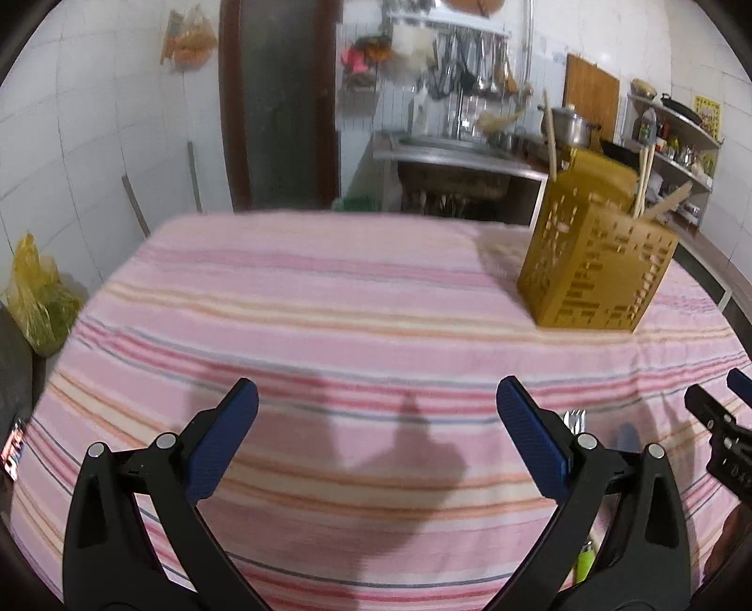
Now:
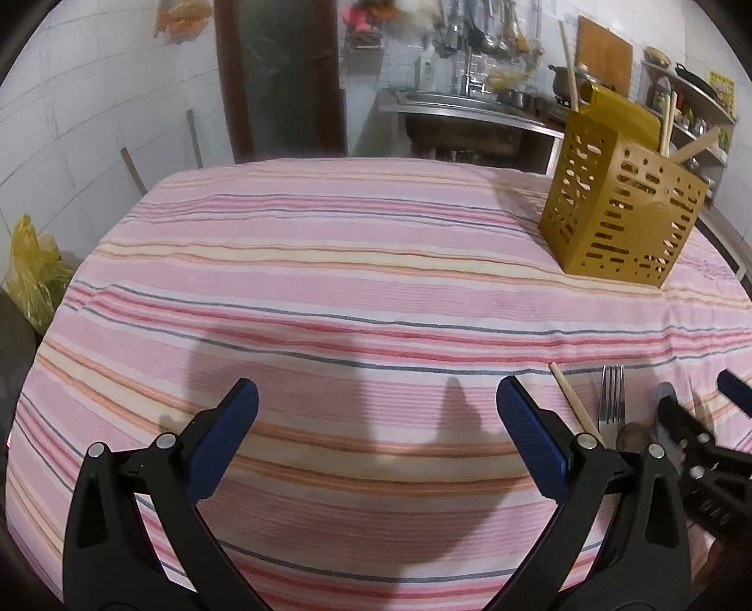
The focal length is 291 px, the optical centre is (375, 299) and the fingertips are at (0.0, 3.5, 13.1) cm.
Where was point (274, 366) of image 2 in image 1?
[281, 414]
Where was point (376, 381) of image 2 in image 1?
[368, 429]
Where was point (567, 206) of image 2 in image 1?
[542, 267]
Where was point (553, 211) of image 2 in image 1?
[530, 270]
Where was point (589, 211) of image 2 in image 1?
[561, 273]
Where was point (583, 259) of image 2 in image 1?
[556, 315]
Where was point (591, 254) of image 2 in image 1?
[563, 310]
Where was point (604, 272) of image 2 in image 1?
[576, 325]
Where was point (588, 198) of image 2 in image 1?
[560, 261]
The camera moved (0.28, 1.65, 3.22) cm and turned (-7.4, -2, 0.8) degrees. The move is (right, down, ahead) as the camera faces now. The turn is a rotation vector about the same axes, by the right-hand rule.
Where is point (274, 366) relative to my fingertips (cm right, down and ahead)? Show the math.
In image 1: (281, 414)
Lens distortion: too large to triangulate
Depth by eye ≈ 14.8 cm
Right of the camera ≈ -5.5 cm
Down from the camera ≈ 3.7 cm
Offset = (right, down, depth) − fingertips = (-5.5, 3.7, 14.8) − (0.0, 3.5, 13.1) = (-5.5, 0.2, 1.7) cm
Would the fingertips close on that exact spot? no
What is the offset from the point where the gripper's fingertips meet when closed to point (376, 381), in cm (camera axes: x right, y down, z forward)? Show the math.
In image 1: (368, 429)
Lens distortion: small
Corrected for the turn = (368, 429) rotated by (7.4, 2, -0.8) degrees = (380, 386)
Shift in y = 386 − 381 = 5 px, too small to triangulate
Depth by eye ≈ 14.6 cm
Right of the camera ≈ 0.0 cm
Down from the camera ≈ 4.3 cm
Offset = (right, down, depth) − fingertips = (0.0, 4.3, 14.6) − (0.0, 3.5, 13.1) = (0.0, 0.8, 1.5) cm
Would the fingertips close on that exact spot? maybe
